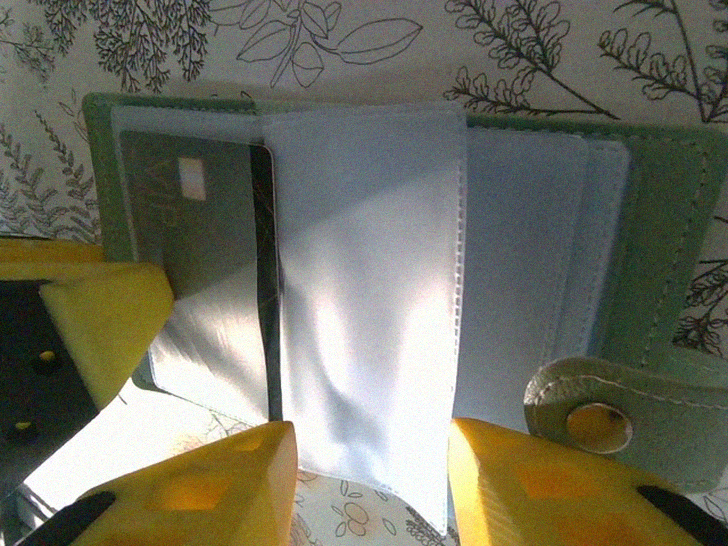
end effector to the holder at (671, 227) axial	6 millimeters
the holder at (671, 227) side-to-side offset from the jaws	Right 54 millimeters
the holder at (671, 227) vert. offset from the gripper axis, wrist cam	Up 45 millimeters
